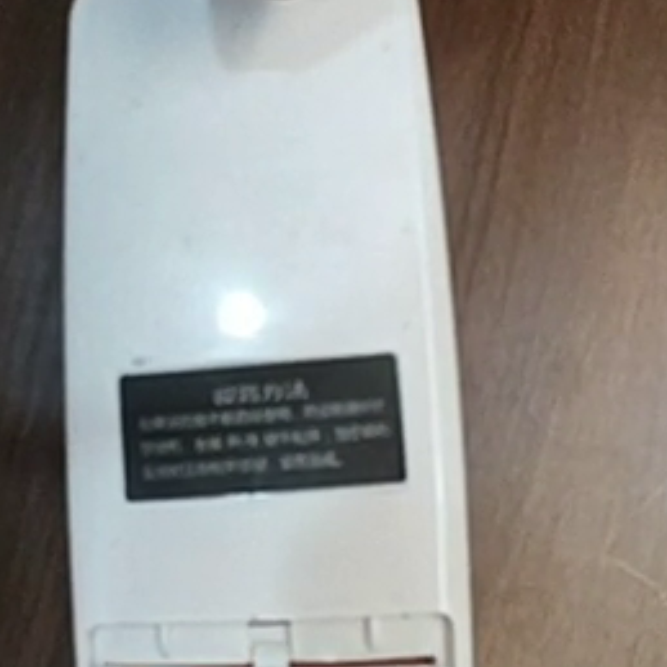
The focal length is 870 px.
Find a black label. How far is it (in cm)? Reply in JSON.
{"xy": [310, 423], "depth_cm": 11.1}
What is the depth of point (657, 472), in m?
0.12
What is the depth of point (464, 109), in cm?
13.5
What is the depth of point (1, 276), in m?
0.14
